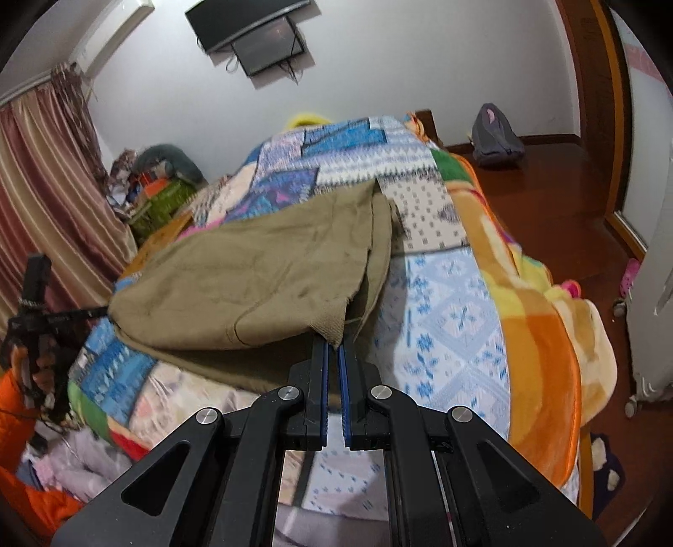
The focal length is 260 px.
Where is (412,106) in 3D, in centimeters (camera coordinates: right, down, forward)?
(52.8, -109.2, 131.3)

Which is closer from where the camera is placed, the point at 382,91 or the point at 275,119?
the point at 382,91

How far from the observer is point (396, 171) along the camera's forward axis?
423 mm

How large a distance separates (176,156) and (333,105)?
117.3 centimetres

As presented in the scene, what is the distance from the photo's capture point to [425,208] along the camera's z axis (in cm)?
33.0

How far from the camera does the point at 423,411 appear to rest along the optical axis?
2.88 inches

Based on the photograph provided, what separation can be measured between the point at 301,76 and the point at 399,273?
5.244ft

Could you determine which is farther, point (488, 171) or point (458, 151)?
point (458, 151)

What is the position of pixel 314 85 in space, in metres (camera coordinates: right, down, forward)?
(-0.088, -1.199, 1.277)

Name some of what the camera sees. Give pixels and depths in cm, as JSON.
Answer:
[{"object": "orange blanket", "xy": [543, 337], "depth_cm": 13.9}, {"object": "pants", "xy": [253, 274], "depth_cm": 24.3}, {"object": "grey backpack", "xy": [499, 139], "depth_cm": 108.5}]

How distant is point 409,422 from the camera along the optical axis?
6.4 centimetres

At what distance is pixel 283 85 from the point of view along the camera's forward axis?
128.3cm

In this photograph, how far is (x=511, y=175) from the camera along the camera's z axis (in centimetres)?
115.4

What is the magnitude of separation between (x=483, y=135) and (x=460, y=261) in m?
1.477

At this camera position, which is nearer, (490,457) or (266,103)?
(490,457)

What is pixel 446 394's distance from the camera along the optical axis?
0.146 meters

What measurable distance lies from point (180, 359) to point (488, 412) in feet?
0.734

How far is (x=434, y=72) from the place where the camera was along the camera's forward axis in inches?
44.02
